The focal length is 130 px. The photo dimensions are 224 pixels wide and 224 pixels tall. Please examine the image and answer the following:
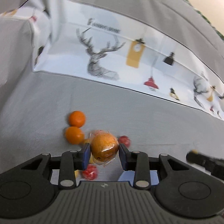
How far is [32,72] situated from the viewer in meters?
0.331

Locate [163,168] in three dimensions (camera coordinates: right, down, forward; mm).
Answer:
(35, 37, 75)

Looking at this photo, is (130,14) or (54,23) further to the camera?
(130,14)

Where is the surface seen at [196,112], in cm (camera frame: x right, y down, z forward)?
(46.4, -0.3, 59.3)

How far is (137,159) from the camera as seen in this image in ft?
0.294

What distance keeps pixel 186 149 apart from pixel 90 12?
0.603 meters

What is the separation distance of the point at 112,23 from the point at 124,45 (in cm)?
10.3

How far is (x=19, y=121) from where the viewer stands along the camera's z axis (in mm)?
236

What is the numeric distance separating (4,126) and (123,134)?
0.965ft

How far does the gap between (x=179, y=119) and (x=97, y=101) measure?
1.132 feet

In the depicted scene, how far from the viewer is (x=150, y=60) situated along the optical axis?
20.45 inches

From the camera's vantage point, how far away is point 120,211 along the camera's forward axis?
4.1cm

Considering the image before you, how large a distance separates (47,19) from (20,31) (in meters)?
0.180

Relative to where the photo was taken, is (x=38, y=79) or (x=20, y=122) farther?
(x=38, y=79)

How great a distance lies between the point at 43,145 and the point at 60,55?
1.098 ft

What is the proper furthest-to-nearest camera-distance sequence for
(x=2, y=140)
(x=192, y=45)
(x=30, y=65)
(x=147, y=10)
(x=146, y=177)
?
(x=192, y=45)
(x=147, y=10)
(x=30, y=65)
(x=2, y=140)
(x=146, y=177)

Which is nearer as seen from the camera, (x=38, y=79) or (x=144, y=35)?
(x=38, y=79)

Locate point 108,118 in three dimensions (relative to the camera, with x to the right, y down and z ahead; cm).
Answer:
(-1.0, 1.9, 34.5)

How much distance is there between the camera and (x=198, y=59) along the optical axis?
0.520 meters

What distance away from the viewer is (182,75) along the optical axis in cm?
57.8

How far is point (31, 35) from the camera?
236 millimetres

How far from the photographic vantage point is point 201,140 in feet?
1.523

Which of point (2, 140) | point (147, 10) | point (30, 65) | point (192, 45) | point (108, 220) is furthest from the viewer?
point (192, 45)
